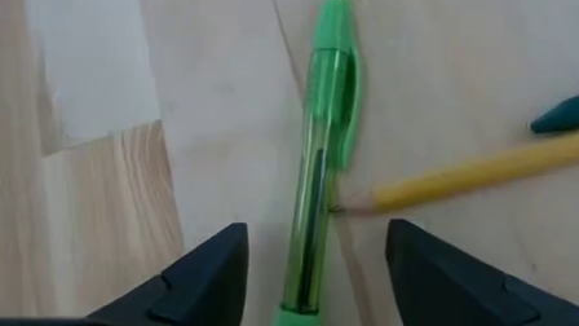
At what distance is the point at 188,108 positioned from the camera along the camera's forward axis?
0.126 metres

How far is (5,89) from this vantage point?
141 mm

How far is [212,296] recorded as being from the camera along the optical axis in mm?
71

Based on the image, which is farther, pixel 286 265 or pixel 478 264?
pixel 286 265

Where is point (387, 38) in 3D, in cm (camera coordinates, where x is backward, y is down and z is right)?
(-11.9, -3.5, 2.8)

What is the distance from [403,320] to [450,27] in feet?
0.257

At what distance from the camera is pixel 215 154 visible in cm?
12.2

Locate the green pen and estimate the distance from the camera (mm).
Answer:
[317,154], 113 mm

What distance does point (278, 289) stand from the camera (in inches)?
4.34

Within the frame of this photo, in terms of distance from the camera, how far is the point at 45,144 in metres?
0.133

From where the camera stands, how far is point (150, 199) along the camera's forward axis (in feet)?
0.402

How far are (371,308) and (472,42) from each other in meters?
0.076

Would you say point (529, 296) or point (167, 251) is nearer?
point (529, 296)

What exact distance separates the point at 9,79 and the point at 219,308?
0.120 meters

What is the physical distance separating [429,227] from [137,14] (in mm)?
112

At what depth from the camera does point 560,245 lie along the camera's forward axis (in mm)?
100

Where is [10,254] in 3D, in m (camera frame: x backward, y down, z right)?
(-0.127, 0.028, -0.087)

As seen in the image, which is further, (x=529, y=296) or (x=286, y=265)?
(x=286, y=265)
